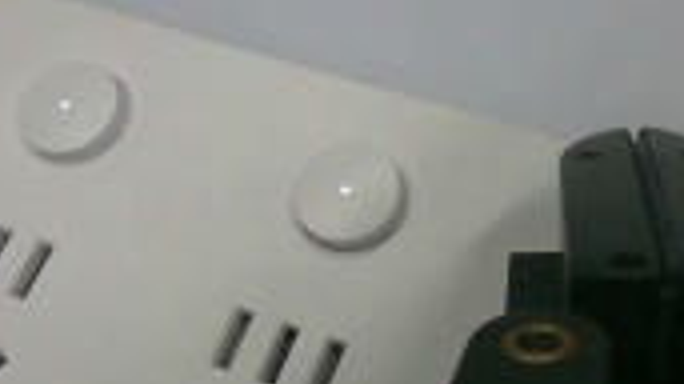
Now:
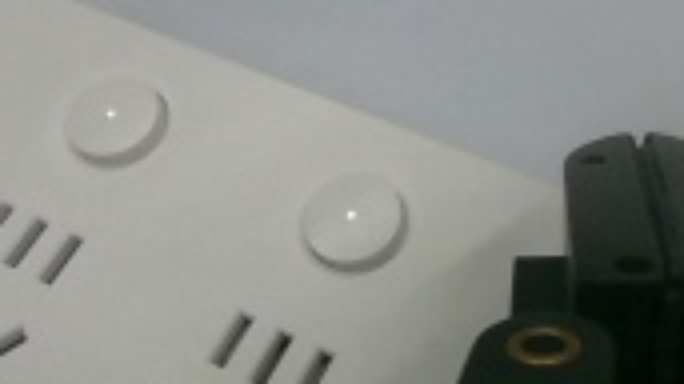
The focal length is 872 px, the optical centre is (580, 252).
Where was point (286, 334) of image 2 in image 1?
moved
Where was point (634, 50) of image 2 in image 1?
out of view
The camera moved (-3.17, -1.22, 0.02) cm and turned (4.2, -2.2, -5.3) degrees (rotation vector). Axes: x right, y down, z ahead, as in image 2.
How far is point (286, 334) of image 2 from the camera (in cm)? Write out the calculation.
In image 1: it moved, so can't triangulate
Estimated depth ≈ 11.6 cm
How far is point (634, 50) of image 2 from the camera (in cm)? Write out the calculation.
In image 1: out of view, so can't triangulate
Estimated depth ≈ 17.4 cm
